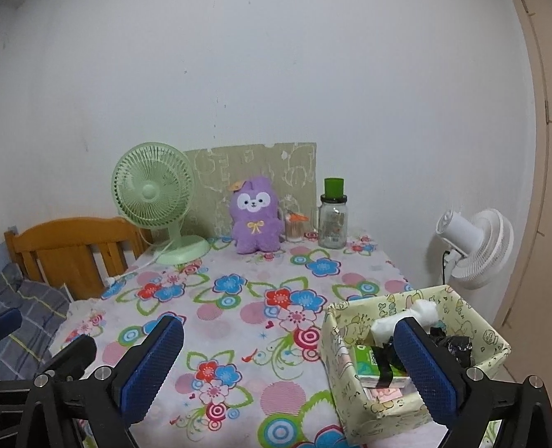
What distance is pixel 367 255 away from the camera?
2.063 feet

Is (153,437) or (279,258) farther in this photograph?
(279,258)

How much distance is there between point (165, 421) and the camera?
0.222m

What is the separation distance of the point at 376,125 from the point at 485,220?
483 millimetres

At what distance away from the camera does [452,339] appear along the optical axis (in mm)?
197

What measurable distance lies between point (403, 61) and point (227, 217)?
78.1cm

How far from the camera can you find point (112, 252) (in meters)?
0.788

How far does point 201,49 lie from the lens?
2.046 ft

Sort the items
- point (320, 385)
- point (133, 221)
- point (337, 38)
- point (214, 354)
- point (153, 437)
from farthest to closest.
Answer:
1. point (337, 38)
2. point (133, 221)
3. point (214, 354)
4. point (320, 385)
5. point (153, 437)

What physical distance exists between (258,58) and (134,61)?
416 millimetres

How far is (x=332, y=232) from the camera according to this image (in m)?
0.665

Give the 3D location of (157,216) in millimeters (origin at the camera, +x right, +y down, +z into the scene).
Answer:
(-285, -23, 567)

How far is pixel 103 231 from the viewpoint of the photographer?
757 millimetres

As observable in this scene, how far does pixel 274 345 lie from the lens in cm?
35.8

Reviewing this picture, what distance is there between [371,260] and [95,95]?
1034mm

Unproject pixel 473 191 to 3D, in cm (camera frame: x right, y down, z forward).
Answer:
(75.9, -14.6, 76.5)

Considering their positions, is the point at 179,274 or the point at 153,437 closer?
the point at 153,437

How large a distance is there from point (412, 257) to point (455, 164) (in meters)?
0.389

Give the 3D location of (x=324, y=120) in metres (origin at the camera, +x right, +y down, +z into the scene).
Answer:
(0.142, -0.313, 0.708)

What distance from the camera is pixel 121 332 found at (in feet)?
1.247

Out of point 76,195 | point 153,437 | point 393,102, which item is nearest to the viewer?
point 153,437

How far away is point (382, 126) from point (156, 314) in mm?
793

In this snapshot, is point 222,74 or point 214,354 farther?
point 222,74
